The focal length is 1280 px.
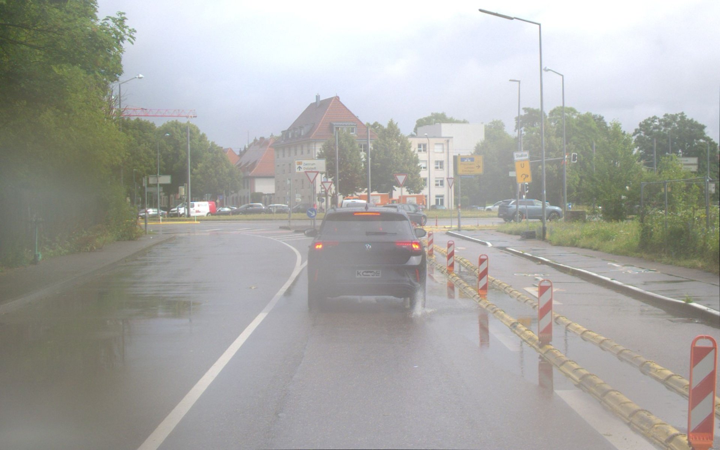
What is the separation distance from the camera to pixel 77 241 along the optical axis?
40.6m

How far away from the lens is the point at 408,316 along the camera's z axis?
1822 cm

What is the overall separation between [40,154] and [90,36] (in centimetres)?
718

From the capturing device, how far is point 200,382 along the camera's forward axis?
38.8 ft

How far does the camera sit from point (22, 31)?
881 inches

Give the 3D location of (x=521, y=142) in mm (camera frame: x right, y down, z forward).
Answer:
(6518, -3085, 51301)

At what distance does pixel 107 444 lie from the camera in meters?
8.90

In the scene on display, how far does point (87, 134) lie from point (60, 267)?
6.25 metres

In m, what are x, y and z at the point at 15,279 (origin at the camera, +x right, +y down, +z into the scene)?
(-7.55, 1.30, 28.37)

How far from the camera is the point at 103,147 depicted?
29.1 metres

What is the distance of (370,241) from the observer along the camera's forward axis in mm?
18248

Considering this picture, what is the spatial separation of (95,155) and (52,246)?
971cm

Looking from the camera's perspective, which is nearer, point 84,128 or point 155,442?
point 155,442

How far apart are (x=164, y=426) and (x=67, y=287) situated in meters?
16.9

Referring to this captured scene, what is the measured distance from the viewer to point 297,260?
18.2 metres

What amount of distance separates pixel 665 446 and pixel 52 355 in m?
28.6

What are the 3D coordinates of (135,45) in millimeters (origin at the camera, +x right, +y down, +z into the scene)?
(-3781, -2959, 21866)

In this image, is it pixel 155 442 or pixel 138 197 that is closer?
pixel 155 442

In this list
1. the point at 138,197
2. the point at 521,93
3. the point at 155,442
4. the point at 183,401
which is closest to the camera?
the point at 155,442

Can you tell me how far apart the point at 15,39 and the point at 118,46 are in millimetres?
2531

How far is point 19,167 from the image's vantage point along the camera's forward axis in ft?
101

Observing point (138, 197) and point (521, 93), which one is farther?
point (138, 197)

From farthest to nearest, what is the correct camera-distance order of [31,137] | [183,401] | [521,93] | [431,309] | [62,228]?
1. [521,93]
2. [62,228]
3. [31,137]
4. [431,309]
5. [183,401]
